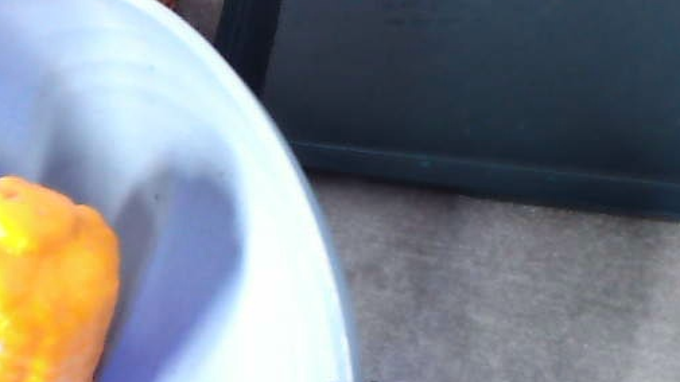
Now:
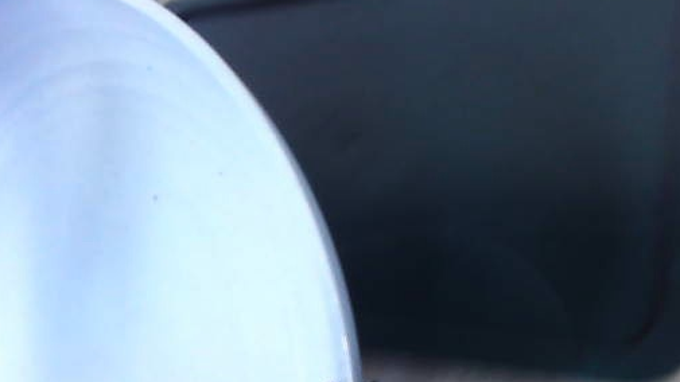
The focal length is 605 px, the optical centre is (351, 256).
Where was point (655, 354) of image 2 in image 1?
out of view
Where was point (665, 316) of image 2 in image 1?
out of view
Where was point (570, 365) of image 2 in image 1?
out of view
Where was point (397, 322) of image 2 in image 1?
[539, 165]
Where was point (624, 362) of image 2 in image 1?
out of view
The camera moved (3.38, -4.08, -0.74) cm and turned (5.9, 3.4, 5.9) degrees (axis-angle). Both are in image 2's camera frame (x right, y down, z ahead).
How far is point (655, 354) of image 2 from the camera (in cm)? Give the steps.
In image 1: out of view, so can't triangulate
Depth ≈ 18.5 cm
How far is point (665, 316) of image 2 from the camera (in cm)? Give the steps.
In image 1: out of view, so can't triangulate
Depth ≈ 18.6 cm
